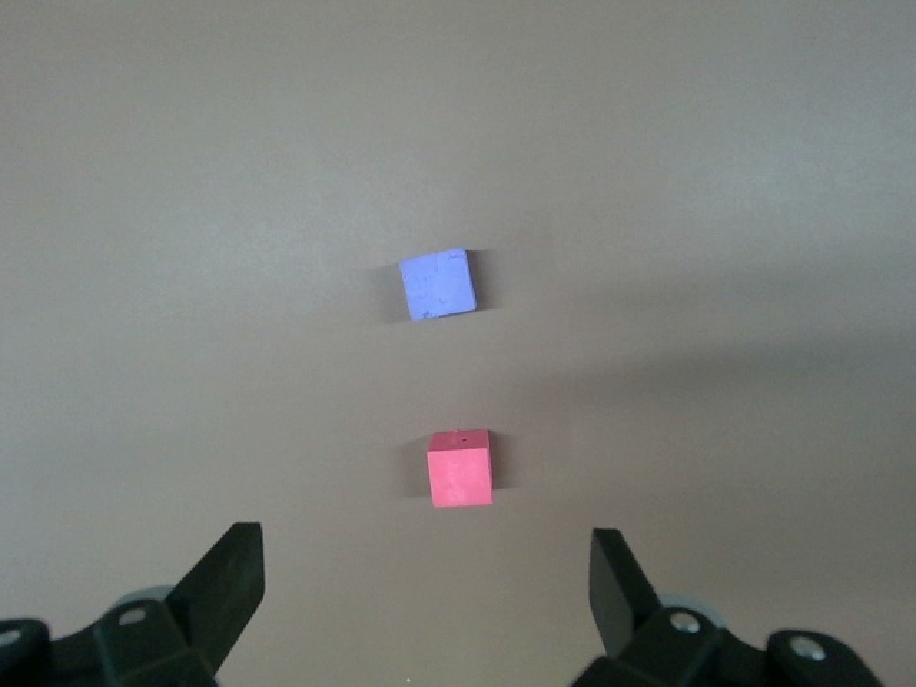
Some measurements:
The forward distance from the fingertips along the gripper's axis to the purple-blue block near (437, 278) is thirty-seven centimetres.
Measured from the fingertips, the pinkish-red block near (460, 454) is thirty-nine centimetres away.
For the arm to point straight at the purple-blue block near (437, 278), its up/down shift in the gripper's own frame is ten centimetres up.
